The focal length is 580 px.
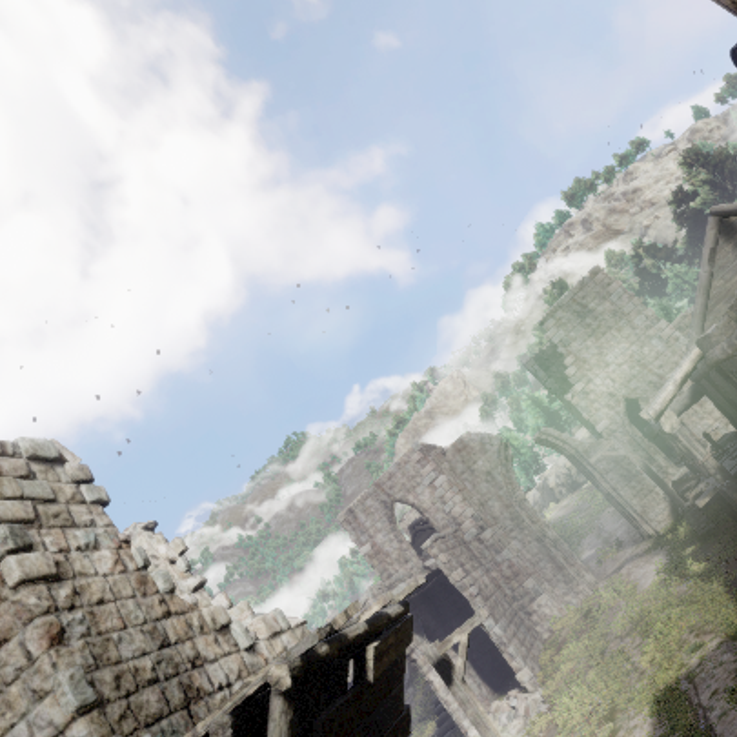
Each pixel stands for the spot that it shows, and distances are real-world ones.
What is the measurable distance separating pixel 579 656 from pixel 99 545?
61.4ft

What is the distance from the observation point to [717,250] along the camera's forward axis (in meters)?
20.6

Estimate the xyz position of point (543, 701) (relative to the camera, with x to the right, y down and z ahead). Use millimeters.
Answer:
(6100, 11424, 20621)

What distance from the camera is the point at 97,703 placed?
23.0 ft

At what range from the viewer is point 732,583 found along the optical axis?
1684cm

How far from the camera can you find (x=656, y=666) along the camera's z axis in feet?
52.7

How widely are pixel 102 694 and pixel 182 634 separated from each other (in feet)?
6.18

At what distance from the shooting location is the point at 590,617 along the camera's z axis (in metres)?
24.2

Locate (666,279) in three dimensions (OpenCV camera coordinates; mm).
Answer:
(37421, -11289, 70736)

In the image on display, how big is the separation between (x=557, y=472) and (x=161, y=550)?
6897 centimetres

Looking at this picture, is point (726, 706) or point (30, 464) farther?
point (726, 706)

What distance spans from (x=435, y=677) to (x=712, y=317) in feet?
57.2

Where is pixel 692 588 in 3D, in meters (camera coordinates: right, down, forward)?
(9.93, 6.66, 17.83)

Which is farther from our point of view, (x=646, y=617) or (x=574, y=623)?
(x=574, y=623)

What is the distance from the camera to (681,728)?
12.7m

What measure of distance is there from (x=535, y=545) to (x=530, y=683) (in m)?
7.14

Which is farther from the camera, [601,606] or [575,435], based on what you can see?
[575,435]

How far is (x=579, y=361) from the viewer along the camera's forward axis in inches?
1137

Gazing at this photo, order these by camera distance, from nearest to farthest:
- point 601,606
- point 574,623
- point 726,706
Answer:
1. point 726,706
2. point 601,606
3. point 574,623

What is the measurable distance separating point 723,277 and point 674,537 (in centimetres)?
1053

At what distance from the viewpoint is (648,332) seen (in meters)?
27.9

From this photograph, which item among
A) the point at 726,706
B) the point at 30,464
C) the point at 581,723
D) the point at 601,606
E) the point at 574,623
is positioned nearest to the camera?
the point at 30,464

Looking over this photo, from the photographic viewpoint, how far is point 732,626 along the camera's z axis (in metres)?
14.5
